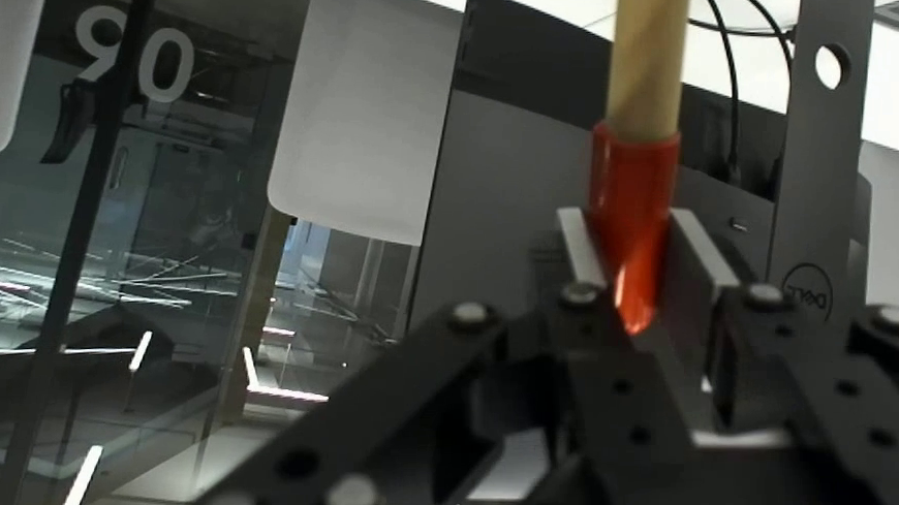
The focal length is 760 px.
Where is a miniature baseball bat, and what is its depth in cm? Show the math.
Position in the image: (652, 38)
Opposite edges: (609, 62), (682, 68)
Apparent size = √((682 - 609)² + (68 - 62)²) = 73 px
Real size ≈ 1.5 cm
Depth = focal length × real size / apparent size = 760 × 1.5 / 73 = 15.6 cm
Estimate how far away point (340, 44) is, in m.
1.45
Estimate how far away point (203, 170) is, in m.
4.95
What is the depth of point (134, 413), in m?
4.93
